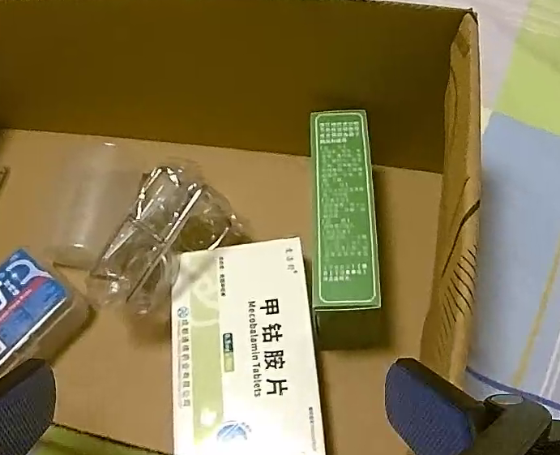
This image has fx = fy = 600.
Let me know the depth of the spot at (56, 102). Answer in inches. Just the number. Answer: 14.9
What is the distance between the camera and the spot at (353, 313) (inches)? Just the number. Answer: 10.6
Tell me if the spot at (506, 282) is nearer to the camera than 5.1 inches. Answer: no
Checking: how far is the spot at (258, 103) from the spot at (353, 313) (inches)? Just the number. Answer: 5.4
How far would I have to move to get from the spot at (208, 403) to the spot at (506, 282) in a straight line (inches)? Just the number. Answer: 6.8
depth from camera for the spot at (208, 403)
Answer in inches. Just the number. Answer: 10.9
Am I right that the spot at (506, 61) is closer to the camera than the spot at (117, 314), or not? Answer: no
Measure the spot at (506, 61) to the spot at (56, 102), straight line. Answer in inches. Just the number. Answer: 12.4
